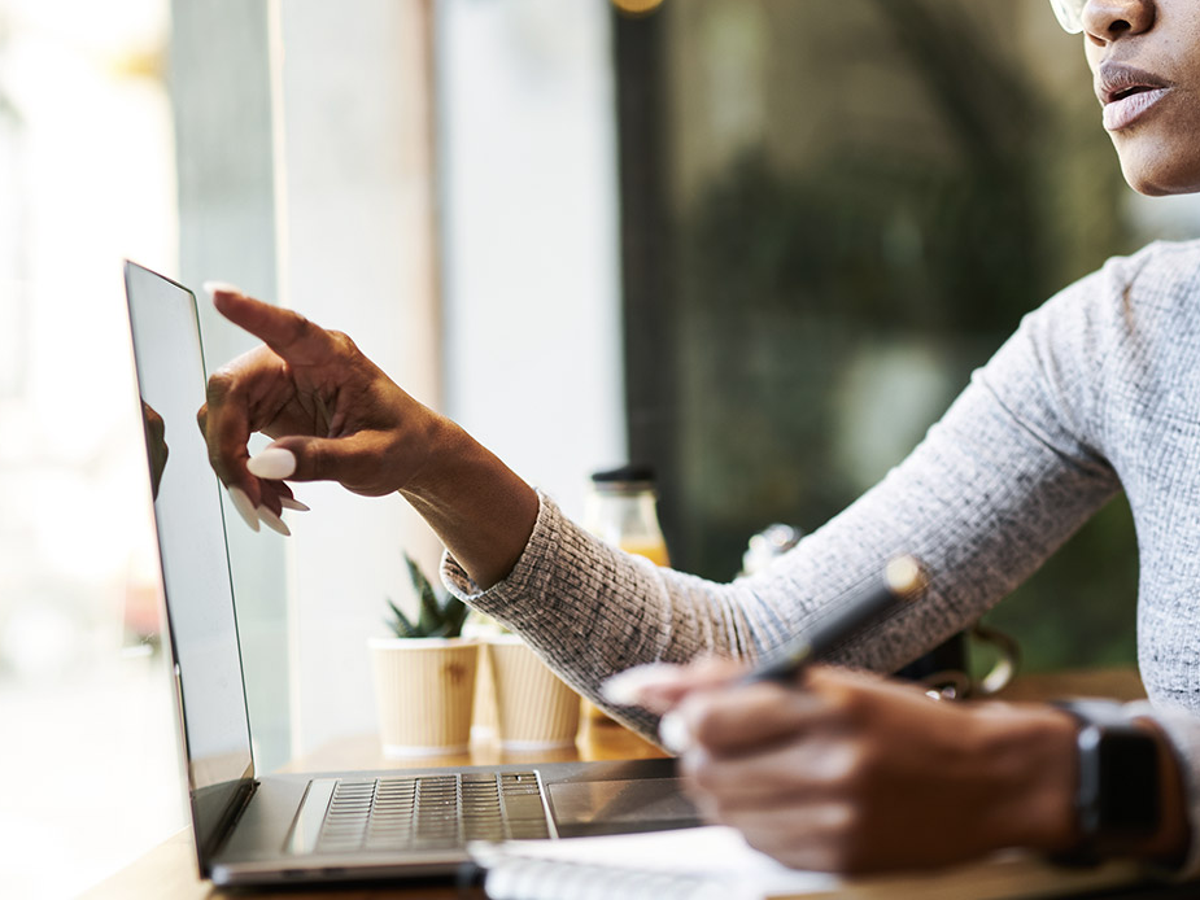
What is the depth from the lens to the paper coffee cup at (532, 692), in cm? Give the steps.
Edges: (516, 635), (516, 750)
Physical span parallel to the image plane ≈ 9.5 cm
Span in pixels = 750 - 635 = 115 px
Focal length ≈ 1510 px
Depth = focal length · physical span / span in pixels = 1510 · 9.5 / 115 = 124.7 cm
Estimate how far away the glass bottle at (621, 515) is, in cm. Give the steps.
Edges: (631, 464), (632, 554)
Physical span parallel to the image plane ≈ 8.4 cm
Span in pixels = √((632 - 631)² + (554 - 464)²) = 90 px
Depth = focal length · physical span / span in pixels = 1510 · 8.4 / 90 = 140.9 cm
